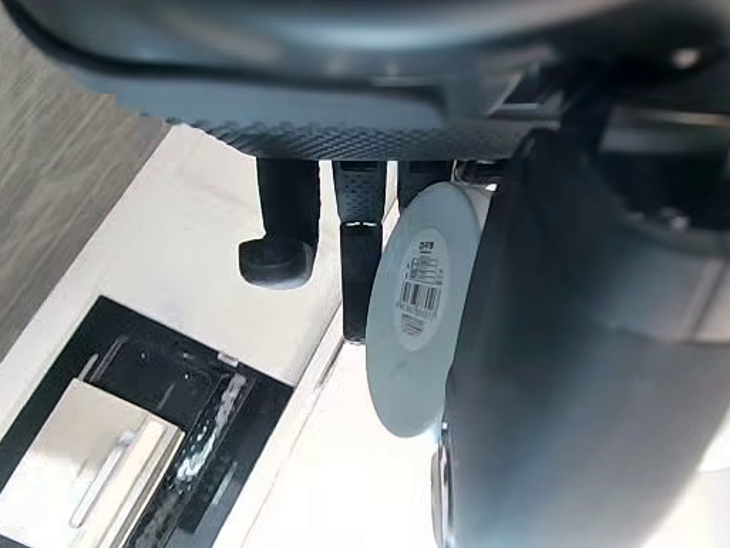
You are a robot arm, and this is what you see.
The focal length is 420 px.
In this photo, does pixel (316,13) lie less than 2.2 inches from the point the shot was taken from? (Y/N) Y
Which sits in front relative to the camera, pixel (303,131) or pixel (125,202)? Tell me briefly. Looks like pixel (303,131).
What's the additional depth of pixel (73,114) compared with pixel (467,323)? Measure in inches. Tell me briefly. 37.0 inches, approximately.
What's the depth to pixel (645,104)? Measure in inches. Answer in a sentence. I'd estimate 1.6 inches.
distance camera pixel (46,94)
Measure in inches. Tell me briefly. About 36.3 inches.
